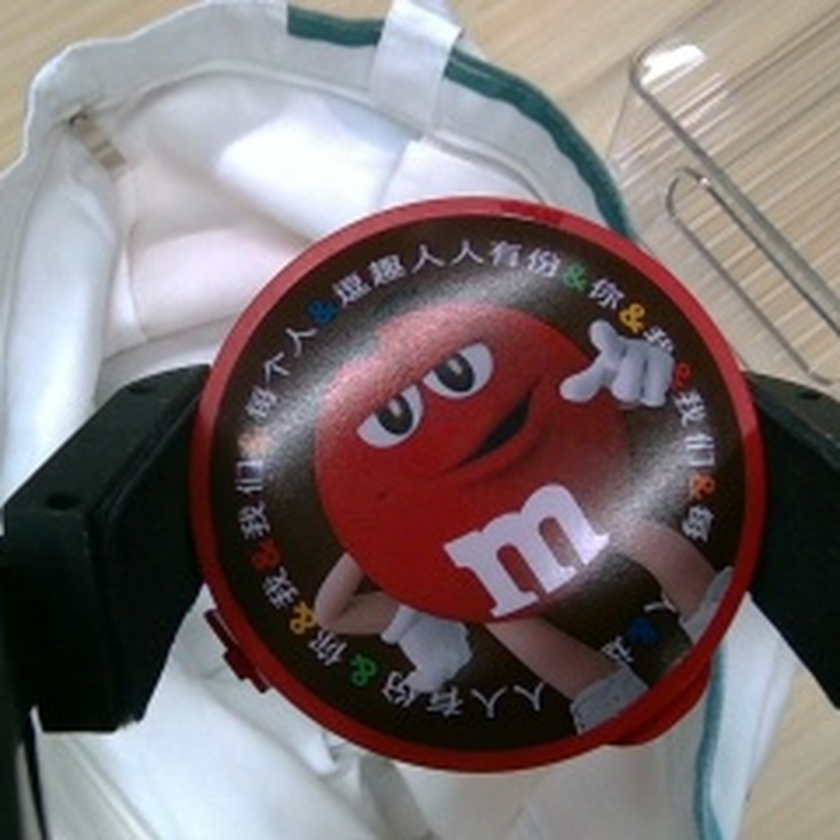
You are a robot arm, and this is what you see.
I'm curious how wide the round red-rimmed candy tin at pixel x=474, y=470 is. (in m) About 0.066m
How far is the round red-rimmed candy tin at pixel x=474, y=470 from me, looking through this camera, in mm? About 88mm
